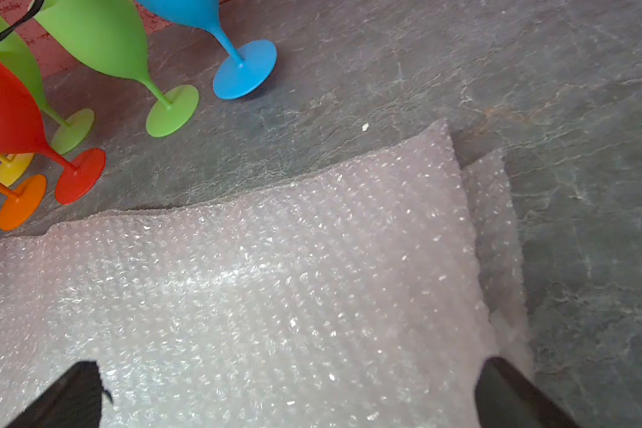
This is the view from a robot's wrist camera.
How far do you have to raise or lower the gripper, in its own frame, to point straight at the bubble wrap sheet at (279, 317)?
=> down 11.0 cm
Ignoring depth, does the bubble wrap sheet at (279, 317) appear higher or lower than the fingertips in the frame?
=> higher
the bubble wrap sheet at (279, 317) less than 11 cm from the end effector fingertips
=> no
